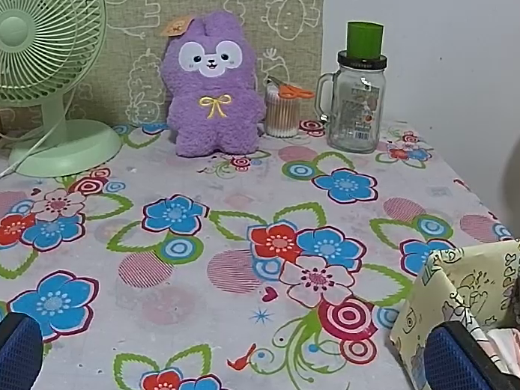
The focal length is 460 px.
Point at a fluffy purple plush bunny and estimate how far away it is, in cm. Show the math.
Location: (207, 69)
Edge pixels: (170, 91), (254, 79)
Apparent size = sqrt((254 - 170)**2 + (91 - 79)**2) = 85 px
Physical size ~ 12.1 cm
Distance from the camera = focal length * physical size / apparent size = 460 * 12.1 / 85 = 65.5 cm
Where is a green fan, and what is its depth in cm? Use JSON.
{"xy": [19, 12], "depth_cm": 45.2}
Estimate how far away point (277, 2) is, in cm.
69.1
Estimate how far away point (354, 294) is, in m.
0.40
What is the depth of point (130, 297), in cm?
39.6
